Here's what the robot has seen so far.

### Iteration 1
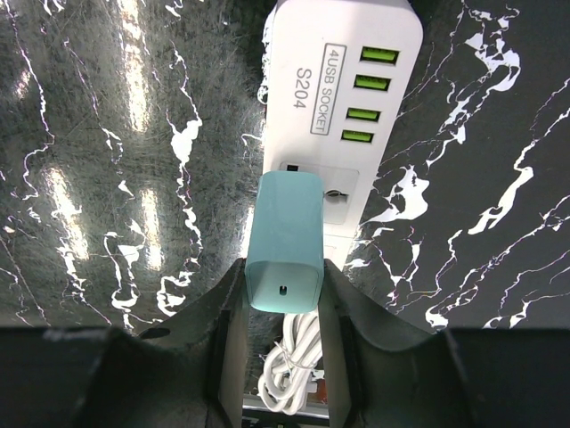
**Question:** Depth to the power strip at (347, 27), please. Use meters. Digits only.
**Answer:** 0.109

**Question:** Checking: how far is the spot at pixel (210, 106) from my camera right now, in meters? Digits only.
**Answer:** 0.163

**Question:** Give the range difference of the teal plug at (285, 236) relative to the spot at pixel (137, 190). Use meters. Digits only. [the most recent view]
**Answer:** -0.077


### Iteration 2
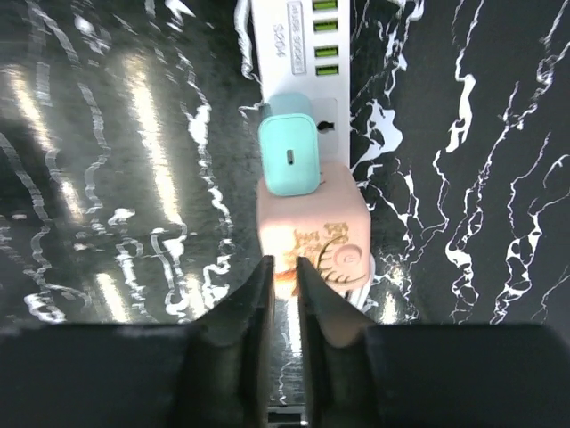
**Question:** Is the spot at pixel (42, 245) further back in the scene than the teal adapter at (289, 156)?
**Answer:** Yes.

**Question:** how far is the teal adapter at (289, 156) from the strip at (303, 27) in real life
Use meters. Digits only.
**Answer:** 0.067

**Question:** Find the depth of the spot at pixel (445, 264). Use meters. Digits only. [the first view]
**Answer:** 0.236

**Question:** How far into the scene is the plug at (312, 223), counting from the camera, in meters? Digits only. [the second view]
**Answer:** 0.171

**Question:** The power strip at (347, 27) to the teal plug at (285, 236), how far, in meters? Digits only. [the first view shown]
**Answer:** 0.072

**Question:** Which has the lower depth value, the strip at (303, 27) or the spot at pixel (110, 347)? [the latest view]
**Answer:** spot at pixel (110, 347)

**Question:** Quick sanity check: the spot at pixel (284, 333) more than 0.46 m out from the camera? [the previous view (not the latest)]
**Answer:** No.

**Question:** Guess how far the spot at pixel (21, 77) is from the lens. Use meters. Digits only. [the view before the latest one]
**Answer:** 0.157

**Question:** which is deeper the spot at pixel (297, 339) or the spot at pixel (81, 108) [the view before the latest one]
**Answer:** spot at pixel (297, 339)

